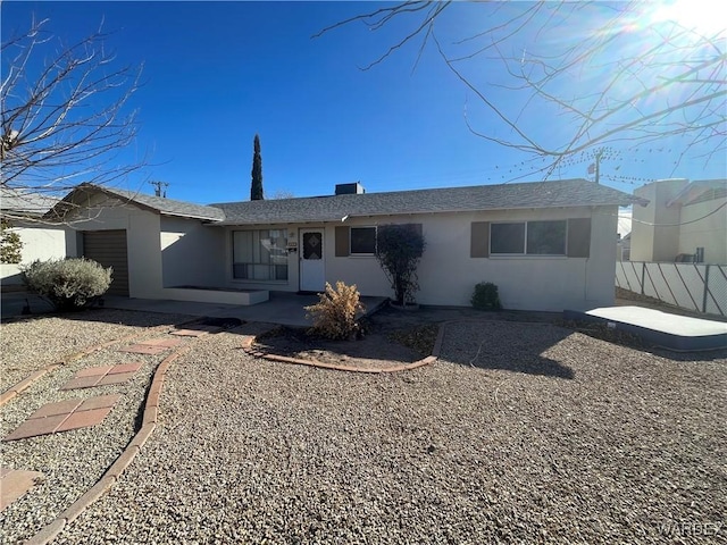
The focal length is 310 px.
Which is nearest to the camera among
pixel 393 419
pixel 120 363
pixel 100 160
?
pixel 393 419

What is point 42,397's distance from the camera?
3.46m

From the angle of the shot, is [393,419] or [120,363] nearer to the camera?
[393,419]

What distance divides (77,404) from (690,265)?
48.8ft

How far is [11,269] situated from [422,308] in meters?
16.5

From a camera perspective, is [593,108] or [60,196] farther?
[60,196]

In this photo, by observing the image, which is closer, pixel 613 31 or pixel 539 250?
pixel 613 31

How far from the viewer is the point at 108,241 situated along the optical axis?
10820 mm

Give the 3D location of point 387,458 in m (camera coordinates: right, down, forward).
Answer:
(0.19, 1.47, 2.42)

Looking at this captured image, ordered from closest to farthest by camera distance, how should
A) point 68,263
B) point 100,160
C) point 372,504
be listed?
1. point 372,504
2. point 100,160
3. point 68,263

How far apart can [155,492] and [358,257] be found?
8.53 meters

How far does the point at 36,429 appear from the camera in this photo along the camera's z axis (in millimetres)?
2832

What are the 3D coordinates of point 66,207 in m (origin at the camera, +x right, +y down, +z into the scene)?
(-7.82, -1.72, 8.07)

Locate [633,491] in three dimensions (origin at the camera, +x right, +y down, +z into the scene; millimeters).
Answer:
(1842, 1493, 2094)

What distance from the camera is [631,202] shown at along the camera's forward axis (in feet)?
24.9

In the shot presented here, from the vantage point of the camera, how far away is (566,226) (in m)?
8.41

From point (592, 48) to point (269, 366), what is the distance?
4.74m

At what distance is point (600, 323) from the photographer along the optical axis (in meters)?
6.68

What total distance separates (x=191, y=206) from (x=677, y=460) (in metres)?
14.2

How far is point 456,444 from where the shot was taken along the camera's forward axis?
8.54 ft

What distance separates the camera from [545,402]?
3406 millimetres

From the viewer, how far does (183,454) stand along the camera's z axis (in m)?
2.44

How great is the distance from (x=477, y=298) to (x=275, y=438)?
7397mm
